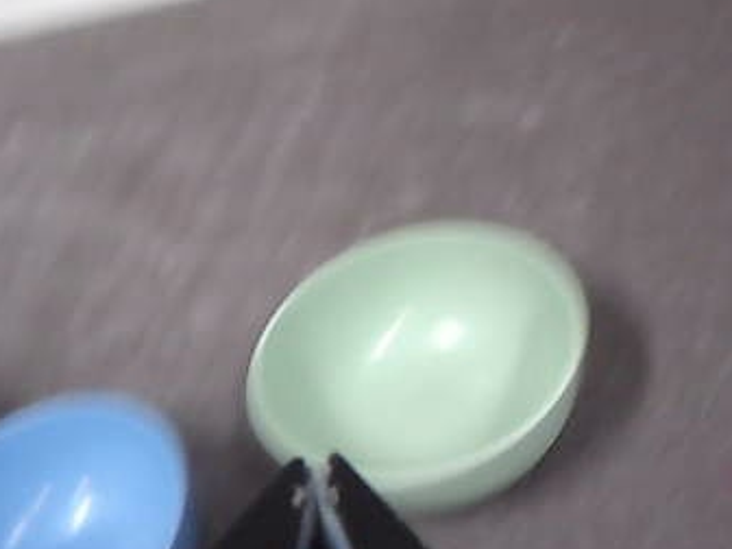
how much further forward from the fingertips to the blue bowl seen at (27, 537)
Give it in millimetres. Number only. 255
am i left of the blue bowl seen at (27, 537)
Return a boolean. False
